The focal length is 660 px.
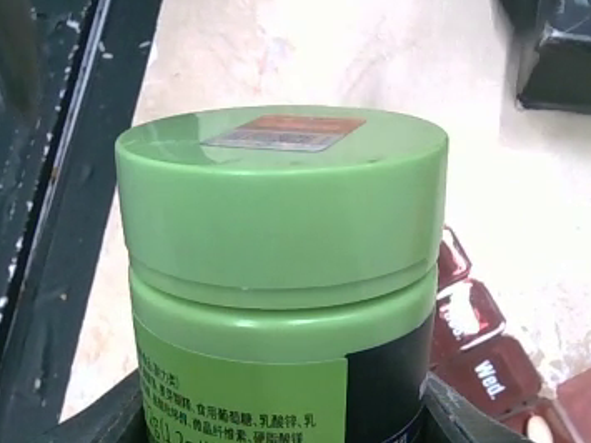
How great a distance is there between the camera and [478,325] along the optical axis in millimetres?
273

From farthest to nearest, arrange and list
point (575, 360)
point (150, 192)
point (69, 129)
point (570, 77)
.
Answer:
point (69, 129) > point (570, 77) > point (575, 360) > point (150, 192)

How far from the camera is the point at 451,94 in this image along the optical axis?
1.131 ft

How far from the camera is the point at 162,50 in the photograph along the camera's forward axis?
1.221 ft

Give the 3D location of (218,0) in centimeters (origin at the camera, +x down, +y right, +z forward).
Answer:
(-12.2, -4.3, 38.2)

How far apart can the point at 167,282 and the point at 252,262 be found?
0.013 m

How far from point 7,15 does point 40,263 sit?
9.21 inches

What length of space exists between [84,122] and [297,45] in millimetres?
122

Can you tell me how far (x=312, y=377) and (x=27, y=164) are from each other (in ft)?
0.999

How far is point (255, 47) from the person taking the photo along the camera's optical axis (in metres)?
0.367

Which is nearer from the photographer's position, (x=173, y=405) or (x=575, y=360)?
(x=173, y=405)

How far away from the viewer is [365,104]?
0.347 metres

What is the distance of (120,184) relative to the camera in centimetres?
9.1

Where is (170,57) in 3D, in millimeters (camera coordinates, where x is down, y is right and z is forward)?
(-89, -68, 370)

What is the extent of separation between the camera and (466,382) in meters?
0.264

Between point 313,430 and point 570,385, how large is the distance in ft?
0.679

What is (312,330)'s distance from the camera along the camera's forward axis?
8.4cm

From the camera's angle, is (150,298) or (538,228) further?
(538,228)

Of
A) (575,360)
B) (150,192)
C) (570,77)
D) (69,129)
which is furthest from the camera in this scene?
(69,129)

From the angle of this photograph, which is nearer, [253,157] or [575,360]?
[253,157]

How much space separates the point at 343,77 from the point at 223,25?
0.247 ft

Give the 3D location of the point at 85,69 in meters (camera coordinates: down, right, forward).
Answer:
(-0.084, -0.117, 0.374)

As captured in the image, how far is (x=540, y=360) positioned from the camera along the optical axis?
288 millimetres
